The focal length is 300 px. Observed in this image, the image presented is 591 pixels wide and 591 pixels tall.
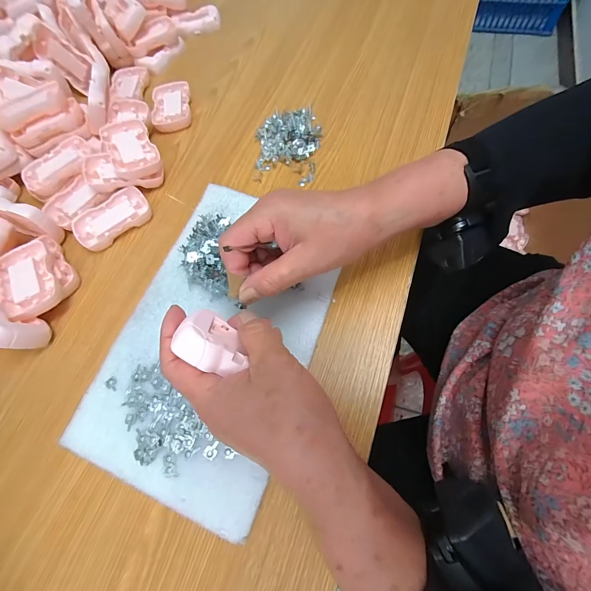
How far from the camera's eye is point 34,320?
311 millimetres

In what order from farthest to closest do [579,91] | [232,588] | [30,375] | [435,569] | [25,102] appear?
[25,102]
[30,375]
[579,91]
[232,588]
[435,569]

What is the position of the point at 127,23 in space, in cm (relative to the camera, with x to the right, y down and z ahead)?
(-26.1, -42.3, 47.1)

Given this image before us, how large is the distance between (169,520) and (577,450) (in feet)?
0.977

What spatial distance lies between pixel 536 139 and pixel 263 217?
10.38 inches

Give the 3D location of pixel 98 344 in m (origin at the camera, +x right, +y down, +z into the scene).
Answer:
(-0.202, 0.050, 0.310)

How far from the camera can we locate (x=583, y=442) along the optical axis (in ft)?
0.624

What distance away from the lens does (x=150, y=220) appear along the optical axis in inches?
14.63

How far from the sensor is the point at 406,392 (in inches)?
38.35

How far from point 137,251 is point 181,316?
179 mm

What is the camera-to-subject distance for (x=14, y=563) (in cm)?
24.5

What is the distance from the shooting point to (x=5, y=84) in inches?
16.73

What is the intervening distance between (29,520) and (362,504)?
0.290 metres

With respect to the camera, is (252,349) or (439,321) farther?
(439,321)

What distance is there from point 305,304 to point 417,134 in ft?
0.913

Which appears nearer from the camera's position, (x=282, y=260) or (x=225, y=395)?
(x=225, y=395)

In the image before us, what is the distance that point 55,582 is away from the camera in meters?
0.237

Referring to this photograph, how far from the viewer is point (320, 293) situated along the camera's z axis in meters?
0.298

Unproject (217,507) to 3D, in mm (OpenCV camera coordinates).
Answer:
(-61, 165, 236)

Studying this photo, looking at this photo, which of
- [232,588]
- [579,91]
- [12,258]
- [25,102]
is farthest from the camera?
[25,102]

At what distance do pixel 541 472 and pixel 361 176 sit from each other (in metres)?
0.328

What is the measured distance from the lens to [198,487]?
242 mm

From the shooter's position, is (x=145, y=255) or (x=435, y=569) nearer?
(x=435, y=569)
